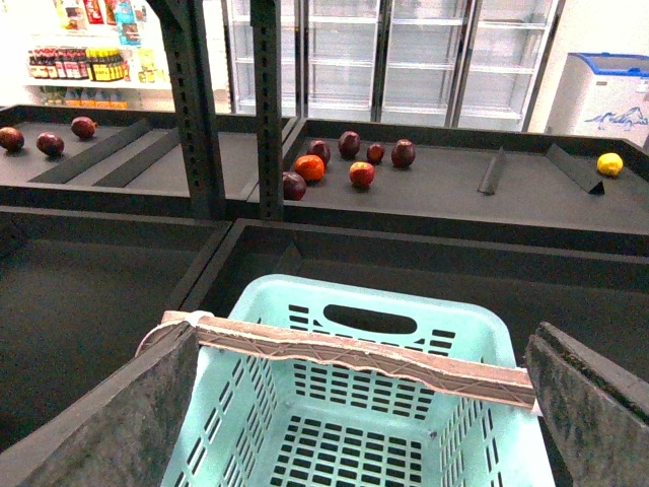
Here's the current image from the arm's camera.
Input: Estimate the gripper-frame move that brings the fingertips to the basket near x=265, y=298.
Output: left by 7.4 cm / down by 20.7 cm / forward by 28.8 cm
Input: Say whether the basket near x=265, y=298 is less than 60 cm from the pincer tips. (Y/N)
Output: Y
